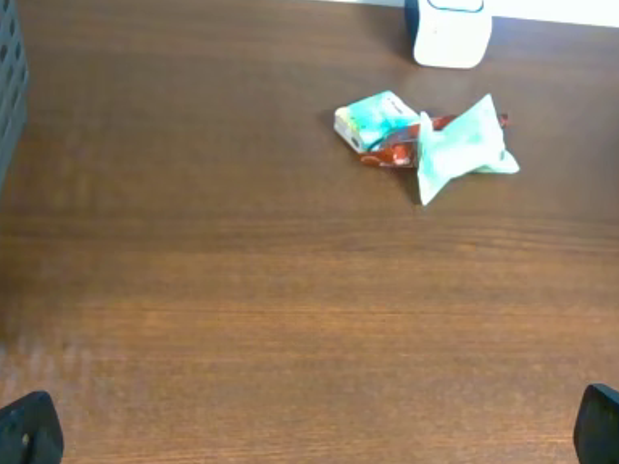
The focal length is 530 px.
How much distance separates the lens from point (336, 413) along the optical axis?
1.219ft

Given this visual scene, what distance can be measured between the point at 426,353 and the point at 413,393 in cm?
3.6

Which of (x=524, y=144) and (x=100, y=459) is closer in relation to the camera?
(x=100, y=459)

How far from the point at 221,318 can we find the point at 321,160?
19.8cm

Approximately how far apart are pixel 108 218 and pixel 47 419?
379 millimetres

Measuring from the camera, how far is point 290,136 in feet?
1.77

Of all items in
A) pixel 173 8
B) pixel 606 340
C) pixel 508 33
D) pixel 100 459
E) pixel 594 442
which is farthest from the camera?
pixel 508 33

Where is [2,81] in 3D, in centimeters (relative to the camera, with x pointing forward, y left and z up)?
(41.6, 24.2, 11.9)

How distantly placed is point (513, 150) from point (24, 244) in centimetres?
48.7

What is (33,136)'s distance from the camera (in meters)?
0.50

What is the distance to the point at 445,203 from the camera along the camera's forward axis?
50.8 cm

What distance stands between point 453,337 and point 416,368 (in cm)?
4.4

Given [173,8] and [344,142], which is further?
[173,8]

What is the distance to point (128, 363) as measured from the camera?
37.5 centimetres

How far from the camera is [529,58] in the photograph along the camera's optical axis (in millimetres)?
687

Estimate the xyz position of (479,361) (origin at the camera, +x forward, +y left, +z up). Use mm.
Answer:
(408, -134, -102)

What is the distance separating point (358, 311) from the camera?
42.3 cm

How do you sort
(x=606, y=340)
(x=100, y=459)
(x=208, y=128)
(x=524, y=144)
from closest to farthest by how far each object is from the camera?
(x=100, y=459), (x=606, y=340), (x=208, y=128), (x=524, y=144)

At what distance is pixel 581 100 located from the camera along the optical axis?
64.5 centimetres

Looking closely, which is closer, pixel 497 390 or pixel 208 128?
pixel 497 390

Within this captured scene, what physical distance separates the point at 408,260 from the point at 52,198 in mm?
315

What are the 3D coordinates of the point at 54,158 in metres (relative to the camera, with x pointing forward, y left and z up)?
(0.485, 0.235, 0.067)

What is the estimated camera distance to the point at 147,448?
34.3cm
